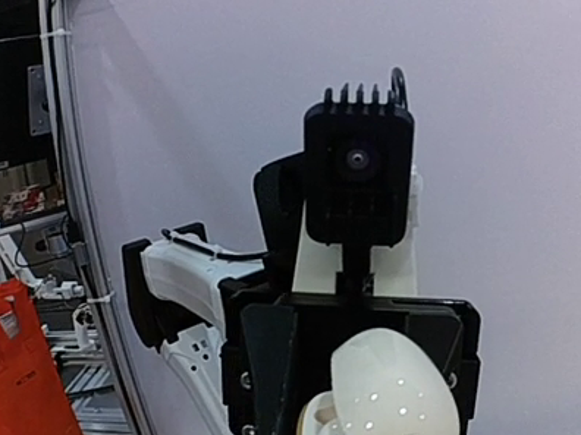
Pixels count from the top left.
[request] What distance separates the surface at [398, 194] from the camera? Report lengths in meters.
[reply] 0.162 m
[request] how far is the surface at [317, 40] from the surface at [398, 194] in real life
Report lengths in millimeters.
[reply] 451 mm
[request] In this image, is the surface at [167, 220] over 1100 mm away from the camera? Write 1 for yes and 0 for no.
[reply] 0
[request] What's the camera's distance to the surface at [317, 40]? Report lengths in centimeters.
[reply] 56.6 cm
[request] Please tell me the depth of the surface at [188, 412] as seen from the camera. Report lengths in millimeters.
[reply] 710 mm
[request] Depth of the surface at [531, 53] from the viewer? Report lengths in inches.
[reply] 21.2 in
